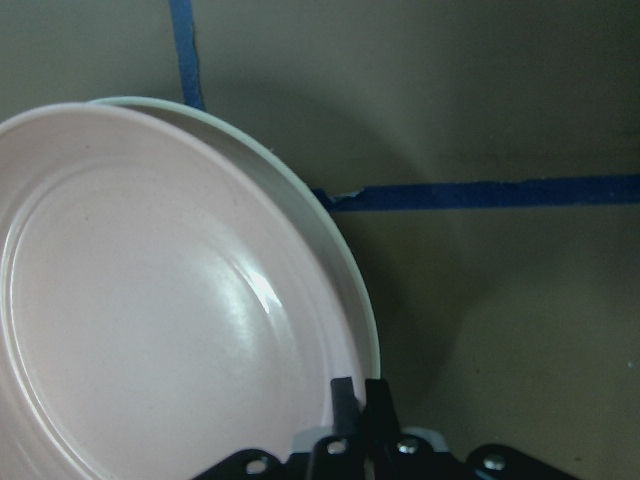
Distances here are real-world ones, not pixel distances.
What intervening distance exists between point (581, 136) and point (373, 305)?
0.100 meters

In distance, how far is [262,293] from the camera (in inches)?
6.76

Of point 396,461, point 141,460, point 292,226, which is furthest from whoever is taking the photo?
point 141,460

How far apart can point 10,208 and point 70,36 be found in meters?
0.083

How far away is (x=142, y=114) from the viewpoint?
161mm

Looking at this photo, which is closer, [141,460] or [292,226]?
[292,226]

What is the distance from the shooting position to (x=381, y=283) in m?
0.195

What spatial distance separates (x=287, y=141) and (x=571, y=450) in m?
0.172

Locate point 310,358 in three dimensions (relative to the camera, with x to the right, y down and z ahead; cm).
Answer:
(-0.4, 4.2, 16.7)

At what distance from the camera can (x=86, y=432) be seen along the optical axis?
0.222 m

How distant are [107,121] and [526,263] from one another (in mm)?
161

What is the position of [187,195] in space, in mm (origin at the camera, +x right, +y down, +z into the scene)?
(-50, -17, 170)

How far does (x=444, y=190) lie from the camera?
17.7cm

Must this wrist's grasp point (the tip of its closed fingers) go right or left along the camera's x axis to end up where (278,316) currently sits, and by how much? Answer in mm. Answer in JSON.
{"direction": "left", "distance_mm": 29}

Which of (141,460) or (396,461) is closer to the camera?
(396,461)

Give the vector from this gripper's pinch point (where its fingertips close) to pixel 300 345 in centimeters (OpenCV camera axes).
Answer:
(-2.1, -2.0, 0.9)

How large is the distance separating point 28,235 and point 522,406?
0.739 ft

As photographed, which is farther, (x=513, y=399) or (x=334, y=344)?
(x=513, y=399)

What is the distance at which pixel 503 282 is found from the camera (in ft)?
0.588

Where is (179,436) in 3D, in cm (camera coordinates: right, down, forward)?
(-6.1, 8.3, 19.7)

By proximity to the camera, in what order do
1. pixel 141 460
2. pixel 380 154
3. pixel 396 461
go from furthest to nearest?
pixel 141 460 → pixel 380 154 → pixel 396 461

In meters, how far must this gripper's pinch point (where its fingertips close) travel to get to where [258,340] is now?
0.045

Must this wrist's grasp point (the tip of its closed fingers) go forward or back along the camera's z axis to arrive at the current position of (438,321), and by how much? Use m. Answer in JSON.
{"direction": "forward", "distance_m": 0.031}

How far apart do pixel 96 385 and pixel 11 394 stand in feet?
0.163

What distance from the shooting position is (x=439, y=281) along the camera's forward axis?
18.7cm

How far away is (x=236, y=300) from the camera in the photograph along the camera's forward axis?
0.175 metres

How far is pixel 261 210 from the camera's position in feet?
0.512
